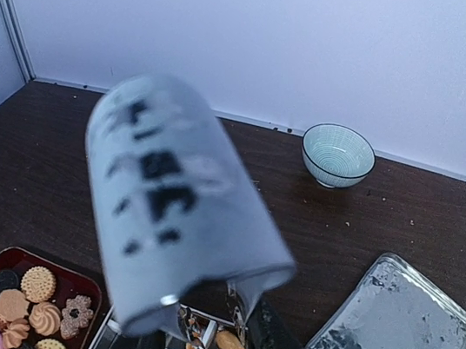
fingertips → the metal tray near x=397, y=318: 31.9 cm
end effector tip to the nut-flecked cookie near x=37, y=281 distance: 30.1 cm
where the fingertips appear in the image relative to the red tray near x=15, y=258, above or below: below
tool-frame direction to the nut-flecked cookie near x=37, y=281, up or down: down
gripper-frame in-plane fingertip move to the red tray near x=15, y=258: left: 24.8 cm, then down: 16.9 cm
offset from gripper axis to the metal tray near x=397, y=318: right: 23.1 cm, then down: 19.8 cm
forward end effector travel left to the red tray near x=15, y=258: 17.1 cm
